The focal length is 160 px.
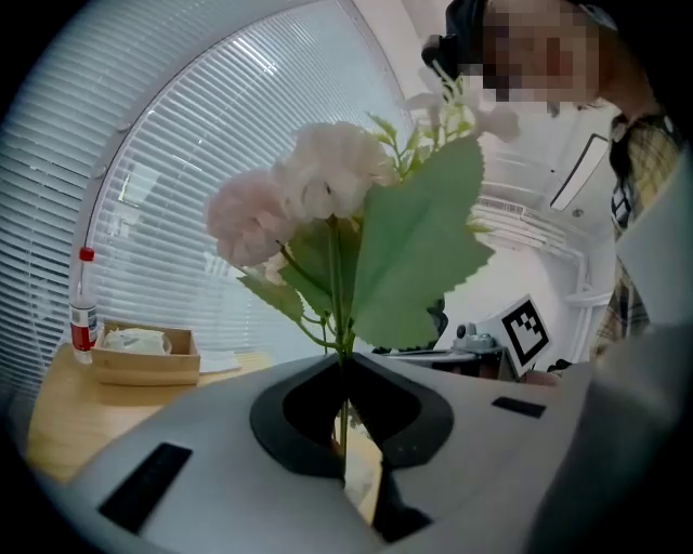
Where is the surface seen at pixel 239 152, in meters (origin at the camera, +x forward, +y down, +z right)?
(0.308, -0.311, -0.267)

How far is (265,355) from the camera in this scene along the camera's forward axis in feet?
1.679

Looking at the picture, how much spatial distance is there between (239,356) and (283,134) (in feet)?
2.239

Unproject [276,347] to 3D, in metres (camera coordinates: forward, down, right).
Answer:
(0.577, 0.281, -0.270)

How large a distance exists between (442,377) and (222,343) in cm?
55.8

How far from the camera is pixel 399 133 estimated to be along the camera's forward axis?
803 millimetres

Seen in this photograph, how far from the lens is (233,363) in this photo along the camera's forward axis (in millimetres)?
375

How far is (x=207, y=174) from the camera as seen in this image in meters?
0.271

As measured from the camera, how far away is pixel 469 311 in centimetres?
241.2

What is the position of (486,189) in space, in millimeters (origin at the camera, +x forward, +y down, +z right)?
(2094, -1477, 2408)

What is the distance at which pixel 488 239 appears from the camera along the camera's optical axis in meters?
2.426

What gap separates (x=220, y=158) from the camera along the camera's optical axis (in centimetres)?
27.9

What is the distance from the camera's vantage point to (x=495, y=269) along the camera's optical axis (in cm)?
238.4

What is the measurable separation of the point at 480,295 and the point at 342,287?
3.314 m

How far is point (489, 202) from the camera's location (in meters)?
2.096

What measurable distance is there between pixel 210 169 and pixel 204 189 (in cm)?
5.1

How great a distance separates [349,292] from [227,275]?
43.2 centimetres

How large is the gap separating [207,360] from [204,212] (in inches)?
14.70
